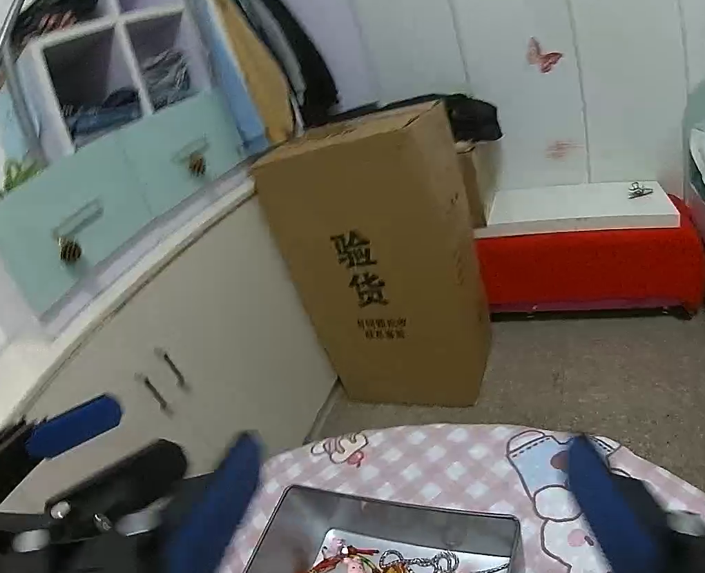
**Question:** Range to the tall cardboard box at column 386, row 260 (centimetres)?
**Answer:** About 104.1 centimetres.

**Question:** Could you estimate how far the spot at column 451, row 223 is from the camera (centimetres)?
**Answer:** Depth: 103.5 centimetres.

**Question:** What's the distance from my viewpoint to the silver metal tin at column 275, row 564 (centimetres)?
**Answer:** The depth is 21.9 centimetres.

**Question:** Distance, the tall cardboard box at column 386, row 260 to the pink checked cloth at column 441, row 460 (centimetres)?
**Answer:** Around 76.9 centimetres, point to point.

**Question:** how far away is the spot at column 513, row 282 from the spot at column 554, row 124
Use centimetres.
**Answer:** My estimate is 59.3 centimetres.

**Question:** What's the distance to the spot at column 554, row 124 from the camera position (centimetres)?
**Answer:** I'd say 130.6 centimetres.

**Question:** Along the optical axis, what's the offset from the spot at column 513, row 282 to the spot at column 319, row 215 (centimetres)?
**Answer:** Depth difference is -28.9 centimetres.

